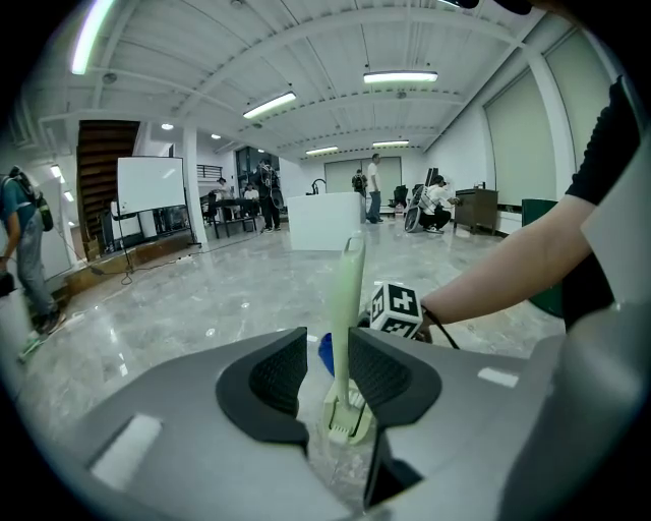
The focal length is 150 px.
(1) Give the range difference of pixel (465, 221) relative to pixel (295, 233). In feet, please. No need to be exact. Answer in JSON.
Solution: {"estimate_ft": 2}
(2) What is the distance between the camera and pixel (380, 126)? In feet, please. No need to be exact. Answer in JSON.
Solution: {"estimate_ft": 12}
(3) Distance from the white counter at (326, 223) to pixel (278, 269)? In feet, please. No need to be exact. Answer in JSON.
Solution: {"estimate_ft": 2}
(4) Guess how far the white counter at (326, 223) is from the lens. In feet, please. No need to be exact. Answer in JSON.
Solution: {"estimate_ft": 5}
(5) Measure pixel (299, 243) to pixel (380, 126), straight line. In feet, please. No need to be exact. Answer in JSON.
Solution: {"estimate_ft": 15}
(6) How far away does pixel (275, 307) sit from the point where this was shot? In feet, please. No need to be exact. Answer in JSON.
Solution: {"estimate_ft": 2}
(7) Pixel (233, 257) or pixel (278, 269): which one is farther away from the camera? Answer in JSON.
Solution: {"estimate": "pixel (233, 257)"}
